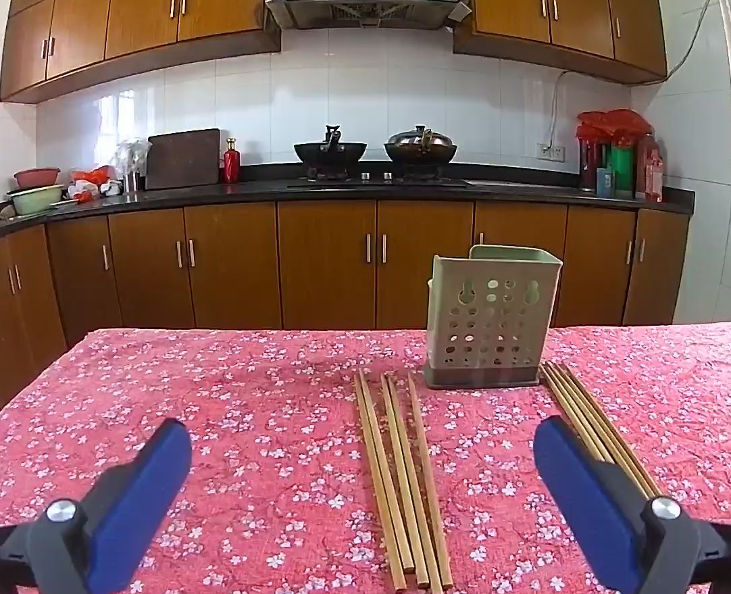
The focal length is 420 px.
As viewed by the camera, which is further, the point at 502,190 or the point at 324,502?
the point at 502,190

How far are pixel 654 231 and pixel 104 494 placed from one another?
210.1 centimetres

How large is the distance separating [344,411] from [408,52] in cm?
203.9

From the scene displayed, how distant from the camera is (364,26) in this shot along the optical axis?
68.31 inches

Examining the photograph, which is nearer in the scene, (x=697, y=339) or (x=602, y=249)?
(x=697, y=339)

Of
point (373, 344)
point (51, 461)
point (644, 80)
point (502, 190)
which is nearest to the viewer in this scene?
point (51, 461)

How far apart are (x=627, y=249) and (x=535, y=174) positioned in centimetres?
68.8

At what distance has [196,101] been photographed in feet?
6.275

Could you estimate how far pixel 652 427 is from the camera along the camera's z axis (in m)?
0.334

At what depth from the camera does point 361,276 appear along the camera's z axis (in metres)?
1.629

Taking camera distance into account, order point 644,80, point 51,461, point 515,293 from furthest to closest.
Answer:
point 644,80 > point 515,293 > point 51,461

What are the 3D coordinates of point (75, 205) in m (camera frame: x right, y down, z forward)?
(-1.465, -0.475, 1.690)

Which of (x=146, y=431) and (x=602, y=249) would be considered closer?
(x=146, y=431)

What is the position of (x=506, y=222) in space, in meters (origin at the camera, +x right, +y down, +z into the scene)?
(0.562, -0.299, 1.576)

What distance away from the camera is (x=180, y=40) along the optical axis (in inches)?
58.04

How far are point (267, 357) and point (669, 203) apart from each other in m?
1.984

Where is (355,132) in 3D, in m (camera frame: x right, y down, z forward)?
(-0.049, -0.834, 1.996)

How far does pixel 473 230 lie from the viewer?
62.38 inches

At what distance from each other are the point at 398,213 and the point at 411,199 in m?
0.074

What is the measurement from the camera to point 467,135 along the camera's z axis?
2.011 m

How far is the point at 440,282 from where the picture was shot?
0.396 meters

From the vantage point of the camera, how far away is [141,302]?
163.2 cm

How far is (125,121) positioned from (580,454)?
253.5 centimetres
